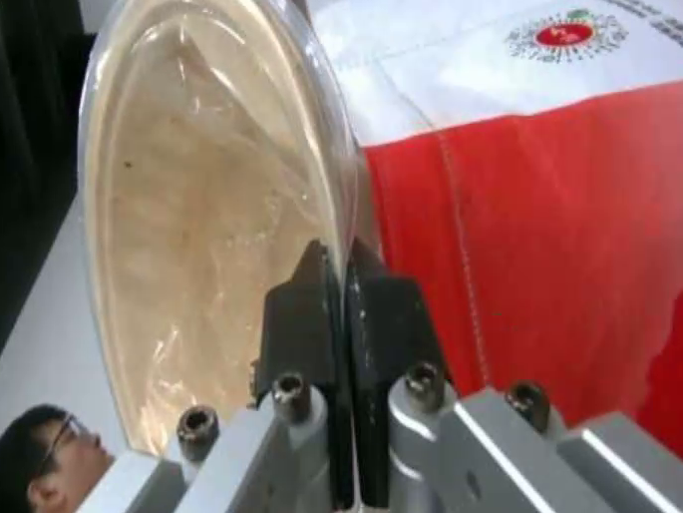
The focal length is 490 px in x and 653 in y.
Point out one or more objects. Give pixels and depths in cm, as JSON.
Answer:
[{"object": "bowl", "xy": [203, 188], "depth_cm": 17.9}]

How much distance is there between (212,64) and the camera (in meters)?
0.150

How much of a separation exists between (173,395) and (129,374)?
0.82 inches

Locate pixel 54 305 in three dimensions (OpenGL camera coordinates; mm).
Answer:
(-2312, -301, -3682)

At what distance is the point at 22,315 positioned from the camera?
359.2 cm

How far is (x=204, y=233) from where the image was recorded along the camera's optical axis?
18.7 cm

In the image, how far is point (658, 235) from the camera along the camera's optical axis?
0.141m

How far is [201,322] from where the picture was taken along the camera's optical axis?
0.195 meters

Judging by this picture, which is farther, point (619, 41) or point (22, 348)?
point (22, 348)

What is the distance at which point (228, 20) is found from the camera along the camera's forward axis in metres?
0.136

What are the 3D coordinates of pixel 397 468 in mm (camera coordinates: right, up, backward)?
(11, -31, -98)

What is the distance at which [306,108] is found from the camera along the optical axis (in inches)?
5.14

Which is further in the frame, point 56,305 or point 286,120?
point 56,305

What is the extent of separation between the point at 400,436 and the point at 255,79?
91 millimetres

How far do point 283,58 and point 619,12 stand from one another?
0.126 meters

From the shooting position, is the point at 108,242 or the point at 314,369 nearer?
the point at 314,369

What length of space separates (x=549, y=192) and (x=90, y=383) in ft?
12.096

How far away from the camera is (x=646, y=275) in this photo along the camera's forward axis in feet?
0.464
